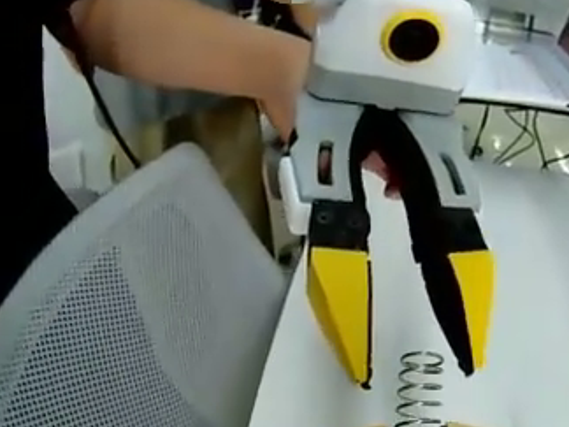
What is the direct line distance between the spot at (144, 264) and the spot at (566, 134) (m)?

3.232 m

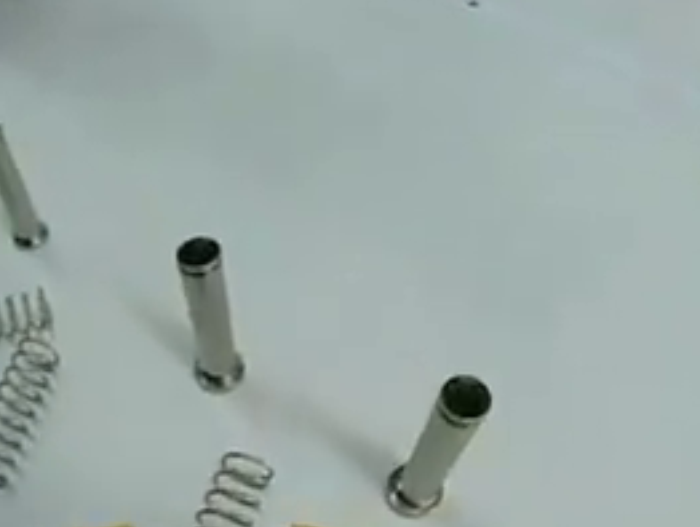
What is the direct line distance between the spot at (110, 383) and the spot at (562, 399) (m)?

0.152 m

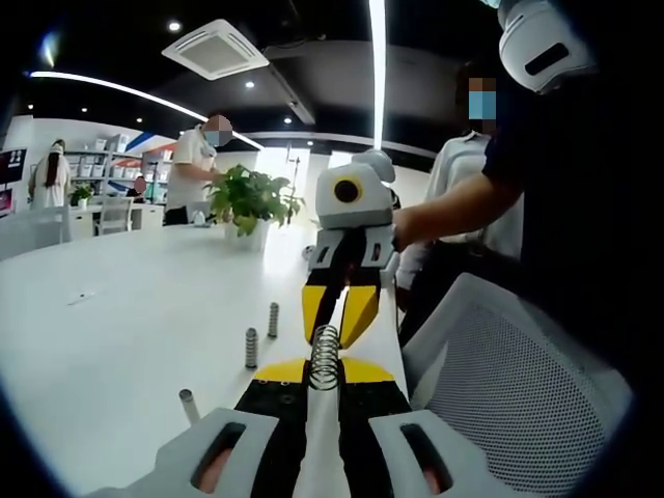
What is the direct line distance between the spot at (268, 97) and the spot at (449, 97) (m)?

3.161 m

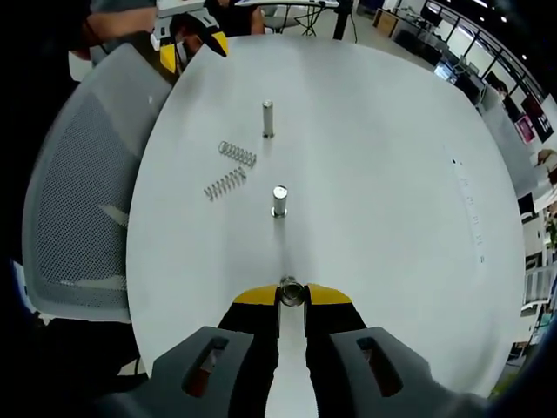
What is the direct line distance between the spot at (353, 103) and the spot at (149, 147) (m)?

0.355 m

